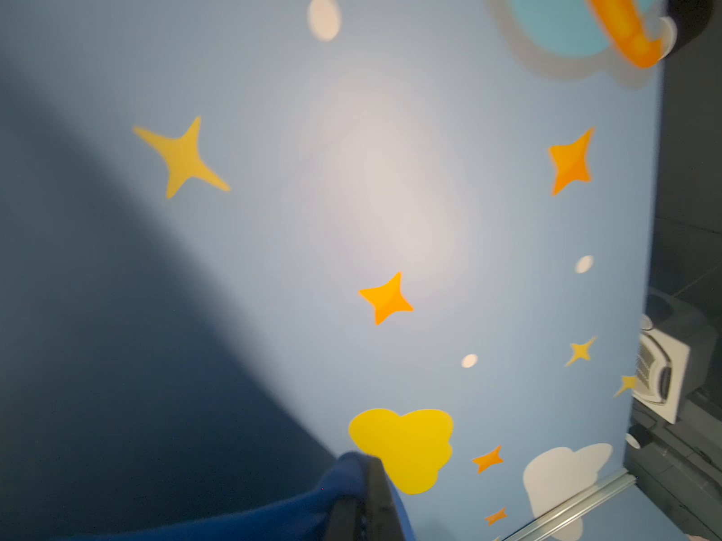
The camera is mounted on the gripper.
From the viewpoint, the point at x=46, y=468 is farther than the point at x=280, y=173 by approximately five centimetres.
From the viewpoint, the point at x=513, y=404 is farther than the point at x=230, y=79 by approximately twenty-five centimetres.
From the viewpoint, the point at x=312, y=198 is farther than the point at x=205, y=80 by approximately five centimetres.
The distance from the camera to the point at x=48, y=199 is twenty centimetres.
